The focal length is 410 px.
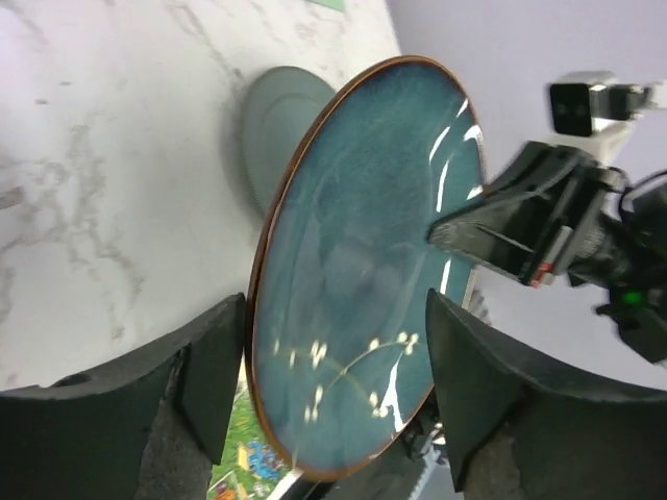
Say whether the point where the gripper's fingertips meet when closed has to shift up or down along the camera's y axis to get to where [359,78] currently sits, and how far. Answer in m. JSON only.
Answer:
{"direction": "up", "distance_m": 0.084}

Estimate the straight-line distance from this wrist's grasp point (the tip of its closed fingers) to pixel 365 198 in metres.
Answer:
0.071

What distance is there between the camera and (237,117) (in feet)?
1.282

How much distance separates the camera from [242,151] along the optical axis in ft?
1.276

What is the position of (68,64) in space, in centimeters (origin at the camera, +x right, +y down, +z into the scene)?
(-18.6, -12.9, 27.7)

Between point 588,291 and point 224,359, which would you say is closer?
point 224,359

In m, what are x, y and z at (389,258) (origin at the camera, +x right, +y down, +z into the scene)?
(0.029, 0.004, 0.239)

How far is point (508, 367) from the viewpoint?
0.259 feet

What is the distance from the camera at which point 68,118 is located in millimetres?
272

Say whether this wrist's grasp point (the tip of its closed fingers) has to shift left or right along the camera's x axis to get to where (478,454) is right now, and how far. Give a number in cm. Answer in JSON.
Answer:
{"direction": "right", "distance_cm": 3.2}

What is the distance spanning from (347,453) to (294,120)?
34.5 cm

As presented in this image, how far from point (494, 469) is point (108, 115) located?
0.324 m

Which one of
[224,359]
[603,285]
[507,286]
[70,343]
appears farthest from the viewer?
[507,286]

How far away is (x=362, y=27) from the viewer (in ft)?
2.018

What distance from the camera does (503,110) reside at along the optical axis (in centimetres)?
70.5

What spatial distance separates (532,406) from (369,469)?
0.455m

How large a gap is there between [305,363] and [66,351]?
0.171 metres

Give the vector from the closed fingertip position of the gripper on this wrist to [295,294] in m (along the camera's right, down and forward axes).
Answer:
(-0.016, -0.001, 0.016)

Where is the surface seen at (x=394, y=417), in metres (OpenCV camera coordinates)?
(0.033, 0.098, 0.241)

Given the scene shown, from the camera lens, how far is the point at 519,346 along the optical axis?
0.093m

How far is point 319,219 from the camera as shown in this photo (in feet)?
0.557

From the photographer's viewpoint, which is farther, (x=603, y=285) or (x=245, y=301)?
(x=603, y=285)

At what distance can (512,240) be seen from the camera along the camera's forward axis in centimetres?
28.6

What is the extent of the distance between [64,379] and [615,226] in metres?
0.359

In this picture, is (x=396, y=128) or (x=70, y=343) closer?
(x=396, y=128)

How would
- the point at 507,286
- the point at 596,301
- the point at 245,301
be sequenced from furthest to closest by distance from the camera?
the point at 507,286 → the point at 596,301 → the point at 245,301

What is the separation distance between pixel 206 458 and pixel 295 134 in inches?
15.11
